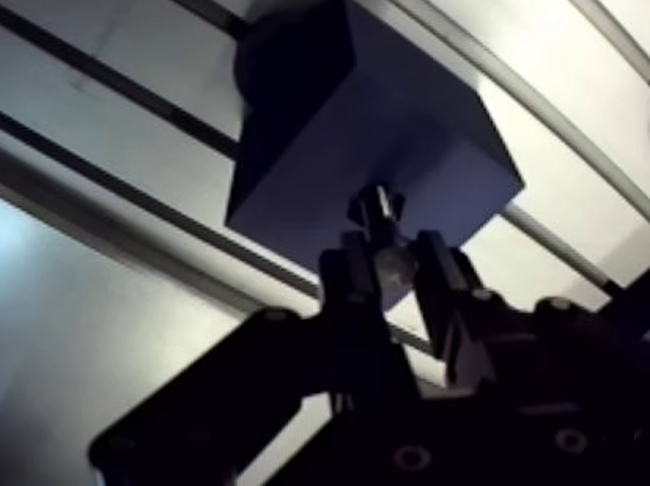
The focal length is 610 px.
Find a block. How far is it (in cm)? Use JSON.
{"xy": [361, 131], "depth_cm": 18.5}
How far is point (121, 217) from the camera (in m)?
0.30
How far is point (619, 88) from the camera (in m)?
0.25
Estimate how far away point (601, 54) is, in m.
0.24
